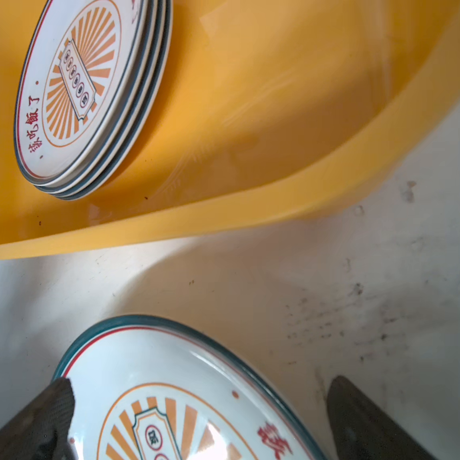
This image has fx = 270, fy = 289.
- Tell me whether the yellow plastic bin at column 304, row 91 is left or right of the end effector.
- Right
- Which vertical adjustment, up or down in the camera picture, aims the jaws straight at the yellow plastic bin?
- Up
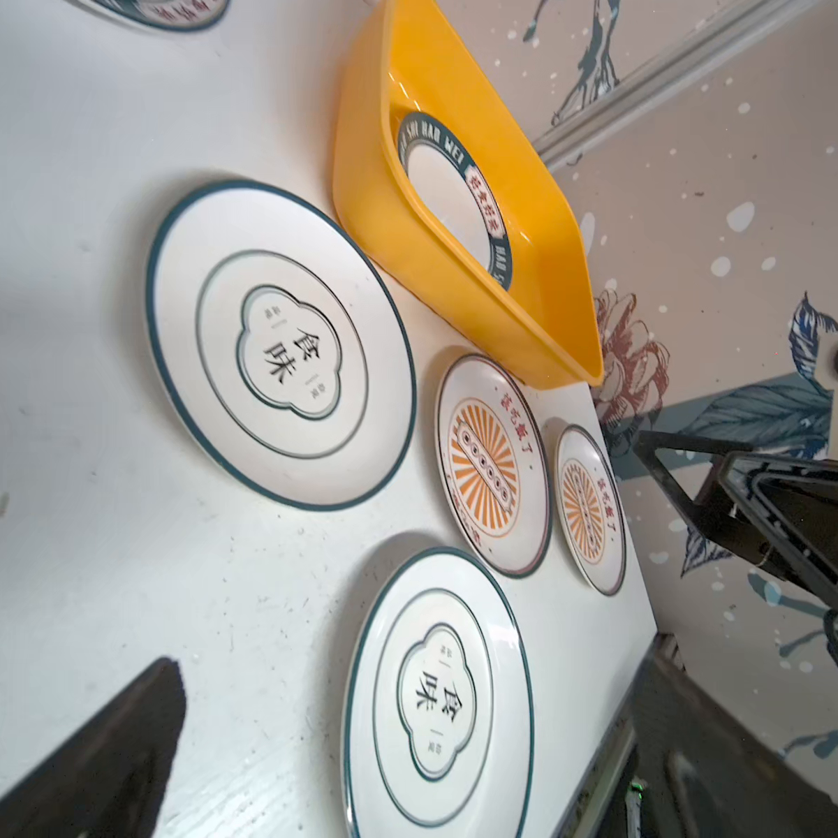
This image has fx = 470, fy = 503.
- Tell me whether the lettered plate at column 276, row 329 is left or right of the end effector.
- Left
